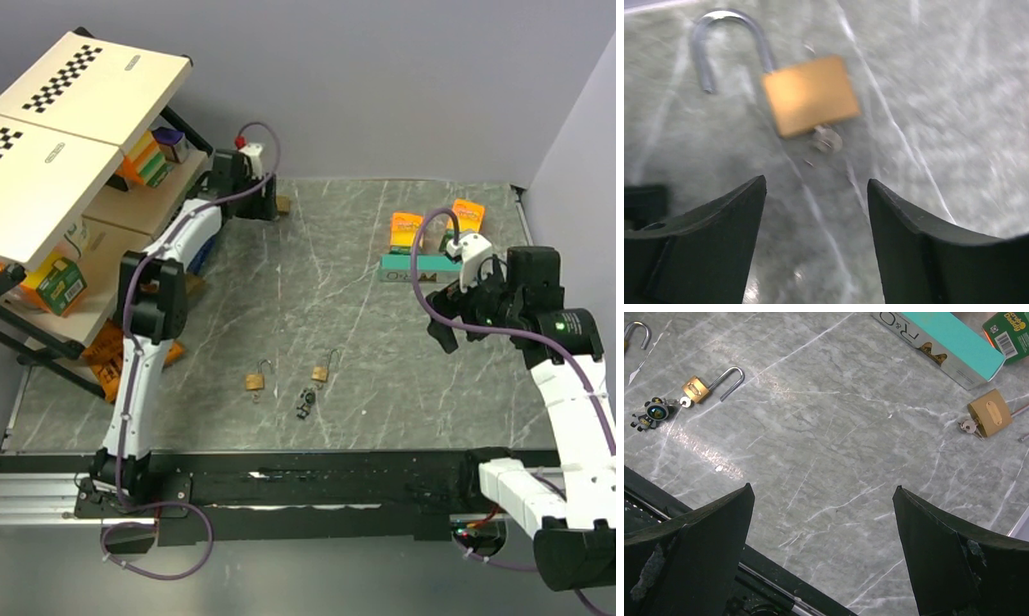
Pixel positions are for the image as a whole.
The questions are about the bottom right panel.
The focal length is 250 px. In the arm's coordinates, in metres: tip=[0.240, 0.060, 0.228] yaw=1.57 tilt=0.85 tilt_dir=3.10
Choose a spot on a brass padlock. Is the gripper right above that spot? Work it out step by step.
Brass padlock: at (990, 413)
Spot straight below the gripper: (823, 470)
Offset right in the image ≈ 0.244 m
Offset up in the image ≈ 0.083 m
Image right, in the arm's axes = (cos(yaw), sin(yaw)) = (cos(1.57), sin(1.57)) = (0.001, 1.000)
Image up, in the arm's axes = (-sin(yaw), cos(yaw)) = (-1.000, 0.001)
Move = offset right · image right + offset up · image up = 0.244 · (0.001, 1.000) + 0.083 · (-1.000, 0.001) = (-0.083, 0.244) m
Goal = tip + move = (0.240, 0.060) + (-0.083, 0.244) = (0.157, 0.304) m
Distance to move = √((-0.083)² + 0.244²) = 0.258 m
Lined up (within 0.02 m)? 0.258 ≥ 0.02, so no
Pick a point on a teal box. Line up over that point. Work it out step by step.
Teal box: at (946, 340)
Spot straight below the gripper: (823, 470)
Offset right in the image ≈ 0.161 m
Offset up in the image ≈ 0.171 m
Image right, in the arm's axes = (cos(yaw), sin(yaw)) = (cos(1.57), sin(1.57)) = (0.001, 1.000)
Image up, in the arm's axes = (-sin(yaw), cos(yaw)) = (-1.000, 0.001)
Move = offset right · image right + offset up · image up = 0.161 · (0.001, 1.000) + 0.171 · (-1.000, 0.001) = (-0.171, 0.161) m
Goal = tip + move = (0.240, 0.060) + (-0.171, 0.161) = (0.069, 0.221) m
Distance to move = √((-0.171)² + 0.161²) = 0.235 m
Lined up to begin with (within 0.02 m)? 0.235 ≥ 0.02, so no
